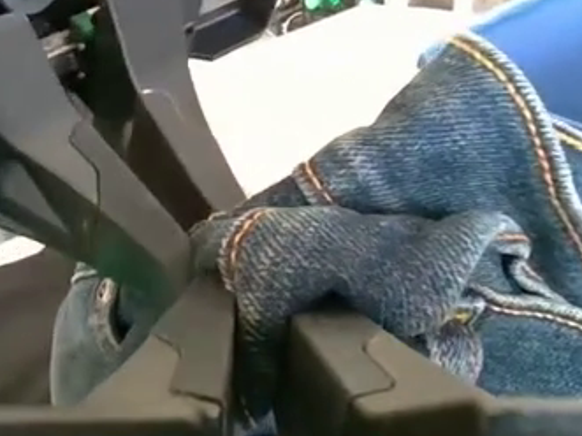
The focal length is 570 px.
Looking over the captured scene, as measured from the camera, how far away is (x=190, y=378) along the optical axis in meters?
0.06

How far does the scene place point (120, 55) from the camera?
0.14 metres

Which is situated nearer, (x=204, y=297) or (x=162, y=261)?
(x=204, y=297)

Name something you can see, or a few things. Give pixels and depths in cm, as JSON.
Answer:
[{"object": "denim", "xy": [266, 278], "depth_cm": 8.9}]

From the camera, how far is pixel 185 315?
79 mm

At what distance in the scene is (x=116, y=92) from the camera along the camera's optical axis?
14.9cm

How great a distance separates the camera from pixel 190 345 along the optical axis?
0.228 feet

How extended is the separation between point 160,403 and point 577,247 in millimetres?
97

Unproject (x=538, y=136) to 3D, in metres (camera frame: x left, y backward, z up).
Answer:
(-0.044, -0.113, 0.015)

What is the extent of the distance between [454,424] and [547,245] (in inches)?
3.53

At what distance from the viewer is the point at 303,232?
9.4 cm

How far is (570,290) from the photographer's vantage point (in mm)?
130

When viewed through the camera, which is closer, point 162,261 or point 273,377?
point 273,377

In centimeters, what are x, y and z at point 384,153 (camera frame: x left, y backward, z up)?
(-1.6, -10.9, 1.2)

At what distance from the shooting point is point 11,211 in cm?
13.3

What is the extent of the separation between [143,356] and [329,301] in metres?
0.03

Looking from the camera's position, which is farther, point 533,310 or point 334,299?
point 533,310

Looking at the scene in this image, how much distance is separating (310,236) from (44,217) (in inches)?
2.90
